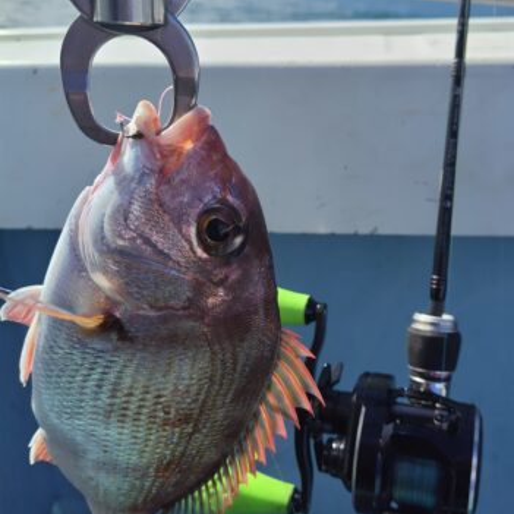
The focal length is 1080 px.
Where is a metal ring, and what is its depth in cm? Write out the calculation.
Position in the image: (95, 40)
Edge pixels: (63, 78), (198, 59)
Size in pixels = sqrt((198 - 63)^2 + (78 - 59)^2) = 136 px
Real size ≈ 4.3 cm
Depth = focal length * real size / size in pixels = 1080 * 4.3 / 136 = 34.1 cm
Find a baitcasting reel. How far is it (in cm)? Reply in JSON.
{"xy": [394, 431], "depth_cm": 41.2}
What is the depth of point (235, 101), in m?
0.52
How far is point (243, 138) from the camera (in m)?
0.52
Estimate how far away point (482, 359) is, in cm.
59.4
